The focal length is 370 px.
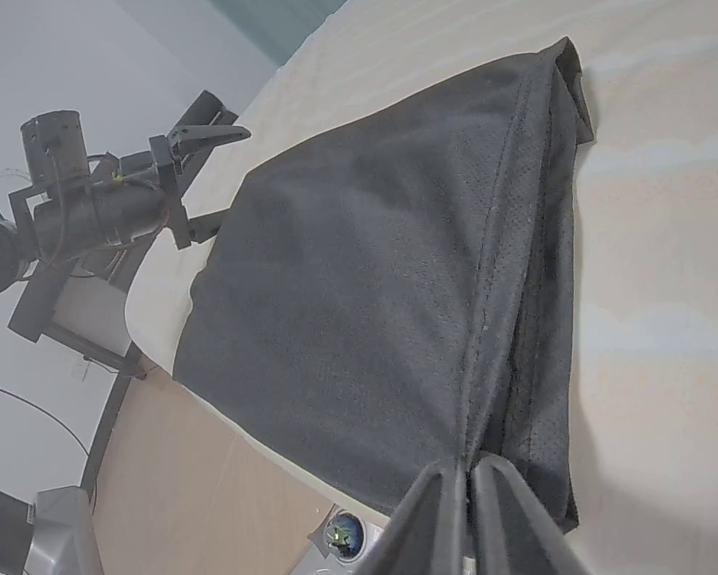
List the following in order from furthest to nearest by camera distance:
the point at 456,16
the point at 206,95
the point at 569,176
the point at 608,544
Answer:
the point at 206,95
the point at 456,16
the point at 569,176
the point at 608,544

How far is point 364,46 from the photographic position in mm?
487

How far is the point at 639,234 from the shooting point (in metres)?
0.10

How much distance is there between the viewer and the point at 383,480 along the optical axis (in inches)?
5.02

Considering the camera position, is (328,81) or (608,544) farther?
(328,81)

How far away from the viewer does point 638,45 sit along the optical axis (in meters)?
0.14

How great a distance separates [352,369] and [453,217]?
7.3 cm

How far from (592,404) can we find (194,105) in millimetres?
2503

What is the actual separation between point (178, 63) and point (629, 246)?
2589mm

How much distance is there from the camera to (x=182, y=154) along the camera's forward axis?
32.8 cm

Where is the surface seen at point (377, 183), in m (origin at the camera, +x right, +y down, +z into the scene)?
(0.008, -0.051, 0.184)

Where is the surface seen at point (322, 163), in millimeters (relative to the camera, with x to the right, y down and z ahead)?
(-25, -79, 241)

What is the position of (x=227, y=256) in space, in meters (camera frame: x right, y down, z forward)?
(-0.100, -0.022, 0.288)

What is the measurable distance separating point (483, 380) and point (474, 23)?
33.1 centimetres

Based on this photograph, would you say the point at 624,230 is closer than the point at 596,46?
Yes

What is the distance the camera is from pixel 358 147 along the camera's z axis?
218 mm

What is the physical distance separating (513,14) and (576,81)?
6.66 inches

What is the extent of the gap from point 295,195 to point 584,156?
0.17 meters

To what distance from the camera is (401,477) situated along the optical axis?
0.401ft

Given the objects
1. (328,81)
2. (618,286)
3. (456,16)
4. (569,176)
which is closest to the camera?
(618,286)

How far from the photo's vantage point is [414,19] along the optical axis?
413 millimetres

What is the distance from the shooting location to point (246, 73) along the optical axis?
7.251 ft
